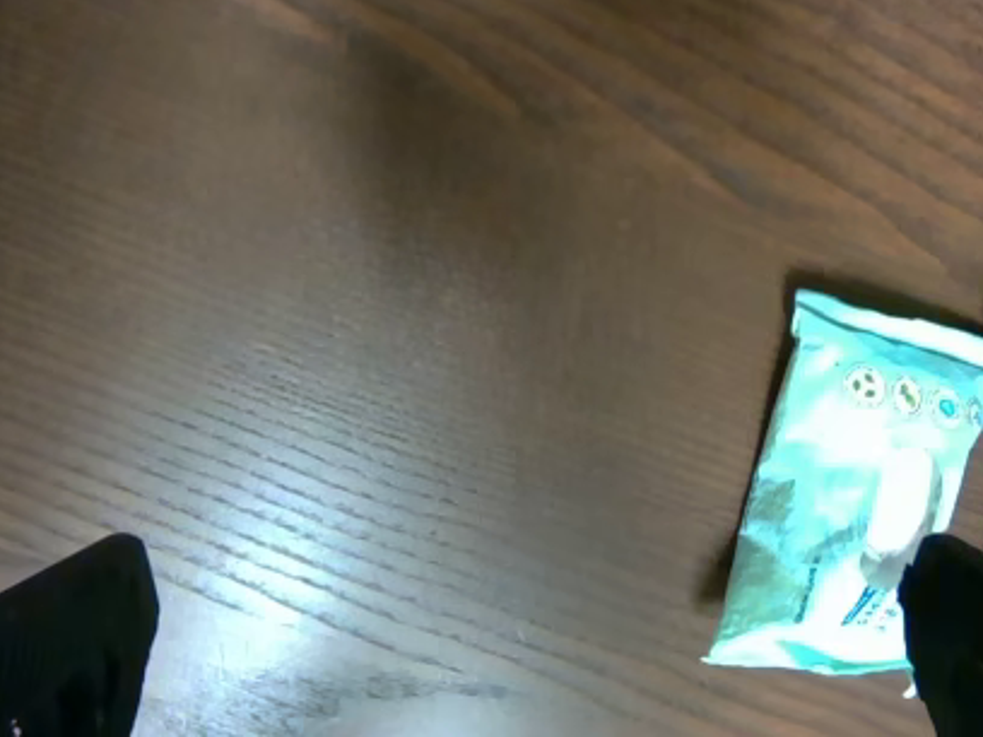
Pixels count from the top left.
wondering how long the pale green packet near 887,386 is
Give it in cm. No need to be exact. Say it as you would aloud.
Twelve centimetres

